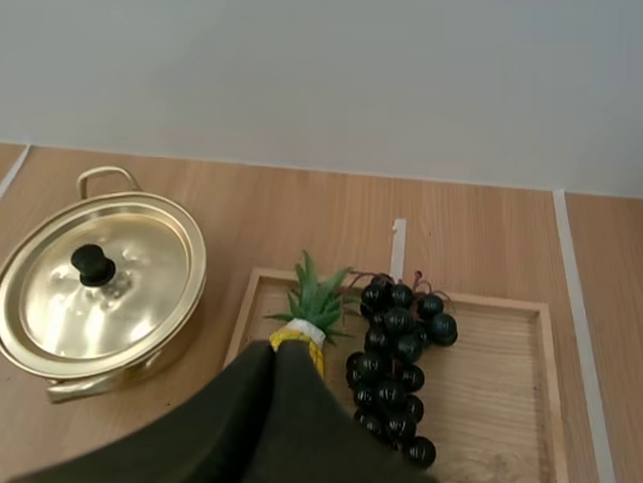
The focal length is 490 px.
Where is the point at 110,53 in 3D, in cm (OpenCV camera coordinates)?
(-19.8, -17.7, 45.3)

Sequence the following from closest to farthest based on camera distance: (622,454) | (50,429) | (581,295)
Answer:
(622,454)
(50,429)
(581,295)

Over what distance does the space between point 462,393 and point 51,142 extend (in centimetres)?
53.1

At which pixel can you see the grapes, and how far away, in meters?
[393, 357], 0.359 meters

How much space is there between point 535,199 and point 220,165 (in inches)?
13.59

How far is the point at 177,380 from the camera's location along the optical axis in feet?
1.354

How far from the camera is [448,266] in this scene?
46.1 centimetres

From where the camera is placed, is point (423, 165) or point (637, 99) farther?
point (423, 165)

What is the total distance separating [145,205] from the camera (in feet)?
1.394

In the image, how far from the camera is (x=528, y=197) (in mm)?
503

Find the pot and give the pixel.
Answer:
(98, 281)

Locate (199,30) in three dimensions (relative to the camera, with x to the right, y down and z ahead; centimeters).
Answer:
(-10.6, -18.3, 41.8)

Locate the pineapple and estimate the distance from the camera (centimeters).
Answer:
(300, 323), 37.2 centimeters

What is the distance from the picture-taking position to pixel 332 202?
0.514 metres

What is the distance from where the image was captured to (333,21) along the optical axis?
1.279 ft

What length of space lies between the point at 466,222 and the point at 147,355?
0.320m

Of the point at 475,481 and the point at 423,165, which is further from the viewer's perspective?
the point at 423,165

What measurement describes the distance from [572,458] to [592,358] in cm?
8.6

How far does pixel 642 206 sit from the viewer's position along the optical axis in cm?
48.8

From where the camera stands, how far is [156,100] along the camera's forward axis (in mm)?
494
